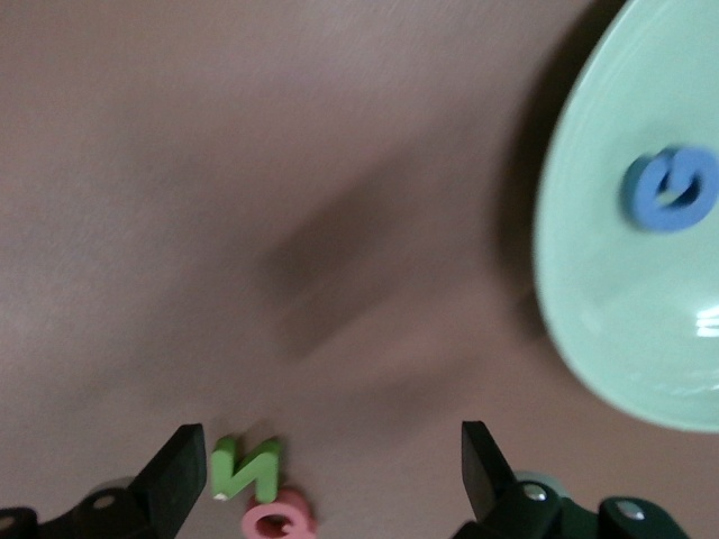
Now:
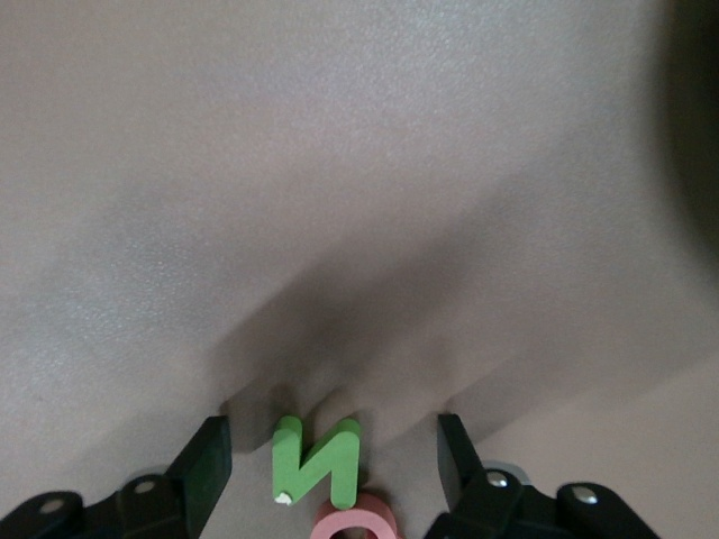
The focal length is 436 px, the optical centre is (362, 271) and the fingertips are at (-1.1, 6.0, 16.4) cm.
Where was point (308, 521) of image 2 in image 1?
[238, 509]
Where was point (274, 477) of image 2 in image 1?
[213, 482]
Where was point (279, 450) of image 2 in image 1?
[216, 464]
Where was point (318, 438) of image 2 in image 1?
[246, 454]
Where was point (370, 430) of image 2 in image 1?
[287, 447]
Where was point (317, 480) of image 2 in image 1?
[245, 484]
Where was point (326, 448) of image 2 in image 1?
[252, 463]
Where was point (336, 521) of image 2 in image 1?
[261, 511]
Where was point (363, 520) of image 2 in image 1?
[281, 510]
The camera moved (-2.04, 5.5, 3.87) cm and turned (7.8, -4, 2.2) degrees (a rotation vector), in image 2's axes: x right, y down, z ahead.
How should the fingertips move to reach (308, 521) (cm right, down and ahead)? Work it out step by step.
In image 1: (238, 509)
Lens distortion: small
Corrected for the turn = (238, 509) rotated by (-7.8, 4, -2.2) degrees = (272, 592)
Disparity in y = 592 - 521 = 71 px
Pixels from centre = 592 - 271 = 321 px
Depth = (focal length * move down - pixels from centre * move ahead) / disparity = (436 * 5.5 - 321 * 3.87) / 71 = (2398 - 1242.27) / 71 = 1155.73 / 71 = 16.3 cm
Right of the camera: about -2.0 cm
Down from the camera: about 9.5 cm
From the fingertips = (right, down, depth) - fingertips = (-2.0, 9.5, 16.3) - (-1.1, 6.0, 16.4) = (-0.9, 3.5, -0.1) cm
Is that point where the fingertips would close? no
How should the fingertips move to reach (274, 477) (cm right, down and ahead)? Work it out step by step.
In image 1: (213, 482)
Lens distortion: small
Corrected for the turn = (213, 482) rotated by (-7.8, 4, -2.2) degrees = (246, 561)
Disparity in y = 561 - 477 = 84 px
Pixels from centre = 561 - 271 = 290 px
Depth = (focal length * move down - pixels from centre * move ahead) / disparity = (436 * 5.5 - 290 * 3.87) / 84 = (2398 - 1122.3) / 84 = 1275.7 / 84 = 15.2 cm
Right of the camera = (x - centre x) * depth / focal length = (274 - 362) * 15.2 / 436 = -3.1 cm
Down from the camera = (y - centre y) * depth / focal length = (477 - 271) * 15.2 / 436 = 7.2 cm
From the fingertips = (right, down, depth) - fingertips = (-3.1, 7.2, 15.2) - (-1.1, 6.0, 16.4) = (-2.0, 1.2, -1.2) cm
Is that point where the fingertips would close? maybe
